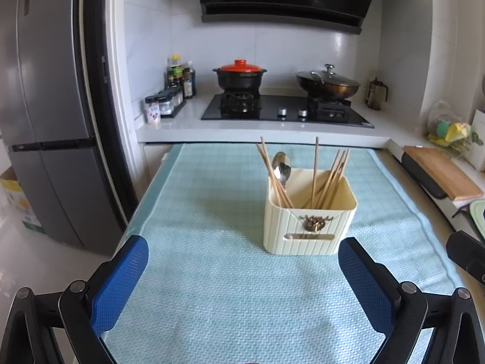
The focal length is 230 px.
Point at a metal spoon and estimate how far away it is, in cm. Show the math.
Location: (281, 164)
Opposite edges: (277, 153), (287, 180)
Size in the image = sqrt((287 - 277)**2 + (180 - 153)**2) = 29 px
Physical size ~ 5.8 cm
Distance from the camera = focal length * physical size / size in the image = 230 * 5.8 / 29 = 46.0 cm
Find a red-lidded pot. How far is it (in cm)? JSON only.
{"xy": [238, 76], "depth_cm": 92.4}
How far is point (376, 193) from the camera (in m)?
0.59
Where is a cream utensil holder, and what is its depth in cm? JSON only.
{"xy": [287, 234], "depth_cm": 39.1}
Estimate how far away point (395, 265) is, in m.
0.38
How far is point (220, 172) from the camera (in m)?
0.68
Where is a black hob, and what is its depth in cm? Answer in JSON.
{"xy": [255, 107], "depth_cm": 99.0}
